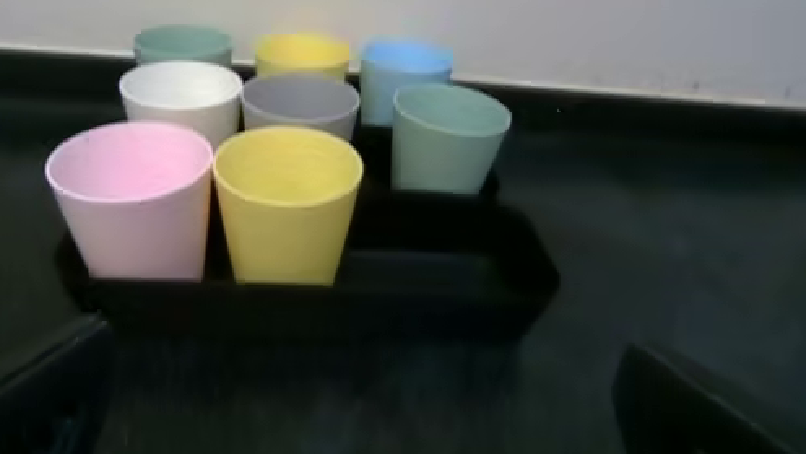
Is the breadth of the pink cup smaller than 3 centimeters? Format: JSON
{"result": false}

